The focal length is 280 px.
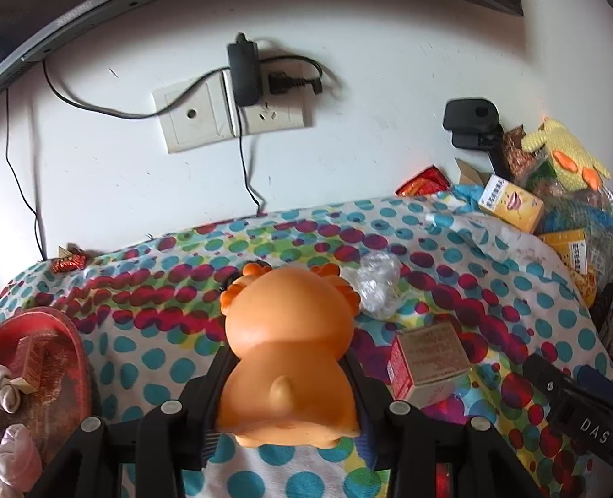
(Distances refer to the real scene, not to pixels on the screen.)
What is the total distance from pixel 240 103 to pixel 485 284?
12.24 inches

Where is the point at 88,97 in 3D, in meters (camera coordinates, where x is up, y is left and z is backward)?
(0.198, 0.258, -0.229)

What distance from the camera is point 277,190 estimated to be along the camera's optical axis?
0.372 m

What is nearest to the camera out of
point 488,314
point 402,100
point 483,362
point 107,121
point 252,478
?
point 252,478

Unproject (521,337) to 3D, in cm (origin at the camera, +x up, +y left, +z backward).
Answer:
(-7.5, -20.6, -19.8)

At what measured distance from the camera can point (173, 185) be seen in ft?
1.095

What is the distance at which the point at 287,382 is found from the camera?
0.230ft

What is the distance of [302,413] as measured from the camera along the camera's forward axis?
66 millimetres

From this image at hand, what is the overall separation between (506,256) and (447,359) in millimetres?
203

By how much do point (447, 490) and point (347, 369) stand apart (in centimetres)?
13.8

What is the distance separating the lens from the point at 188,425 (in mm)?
62

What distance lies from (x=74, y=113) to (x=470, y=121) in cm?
49.4

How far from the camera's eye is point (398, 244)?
1.039ft

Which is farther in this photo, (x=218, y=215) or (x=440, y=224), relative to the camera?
(x=218, y=215)

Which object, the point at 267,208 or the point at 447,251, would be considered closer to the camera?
the point at 447,251

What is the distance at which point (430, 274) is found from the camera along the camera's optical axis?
0.273 meters

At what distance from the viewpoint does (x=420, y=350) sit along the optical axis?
0.523ft
